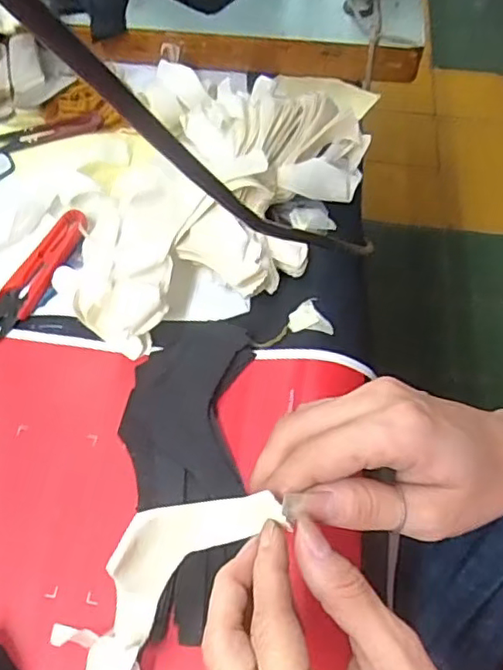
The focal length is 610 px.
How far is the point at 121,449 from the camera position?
38.9 cm

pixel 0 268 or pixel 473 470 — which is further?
pixel 0 268

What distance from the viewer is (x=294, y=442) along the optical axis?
0.262 meters

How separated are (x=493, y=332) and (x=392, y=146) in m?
0.603

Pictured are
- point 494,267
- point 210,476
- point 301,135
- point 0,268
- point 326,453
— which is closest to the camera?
point 326,453

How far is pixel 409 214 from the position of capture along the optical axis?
1.600 m

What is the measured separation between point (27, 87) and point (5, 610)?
45.1 cm

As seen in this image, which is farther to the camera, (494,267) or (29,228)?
(494,267)

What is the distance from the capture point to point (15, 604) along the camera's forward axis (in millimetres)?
339

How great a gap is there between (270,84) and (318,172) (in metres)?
0.082

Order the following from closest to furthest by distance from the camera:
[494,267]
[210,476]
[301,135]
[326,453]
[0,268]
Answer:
[326,453] → [210,476] → [0,268] → [301,135] → [494,267]

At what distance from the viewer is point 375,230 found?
1.401 m

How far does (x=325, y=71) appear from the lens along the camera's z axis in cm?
60.9

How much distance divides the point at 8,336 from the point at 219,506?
0.254 meters

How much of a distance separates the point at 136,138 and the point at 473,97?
144.3 centimetres

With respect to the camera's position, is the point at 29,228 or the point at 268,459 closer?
the point at 268,459

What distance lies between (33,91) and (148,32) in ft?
0.397

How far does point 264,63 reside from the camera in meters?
0.604

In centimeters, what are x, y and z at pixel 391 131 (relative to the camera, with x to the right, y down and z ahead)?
(36.2, -52.5, 164.5)

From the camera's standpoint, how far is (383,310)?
4.223ft

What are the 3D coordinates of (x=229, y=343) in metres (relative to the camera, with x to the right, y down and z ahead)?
(-0.015, 0.007, 0.413)

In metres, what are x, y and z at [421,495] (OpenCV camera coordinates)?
(0.069, 0.067, 0.252)

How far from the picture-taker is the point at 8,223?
47.5 cm
